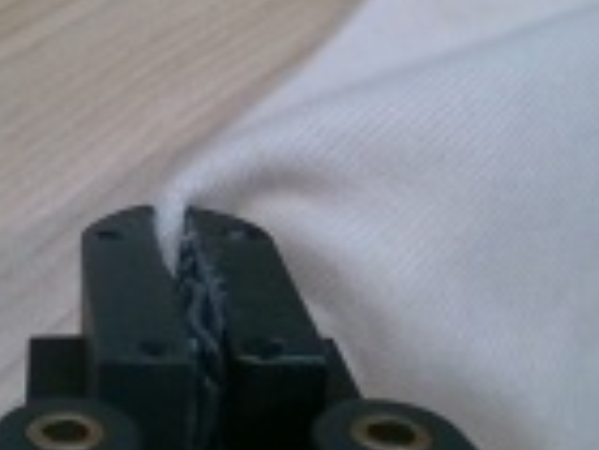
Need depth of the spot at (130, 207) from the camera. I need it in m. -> 0.119 m.
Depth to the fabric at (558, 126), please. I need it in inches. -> 5.5 in.
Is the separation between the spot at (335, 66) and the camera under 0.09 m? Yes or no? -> No.
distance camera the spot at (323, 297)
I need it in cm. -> 11.5 cm.
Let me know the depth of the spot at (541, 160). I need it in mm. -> 135 mm.
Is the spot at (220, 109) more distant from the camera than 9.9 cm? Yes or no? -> Yes.
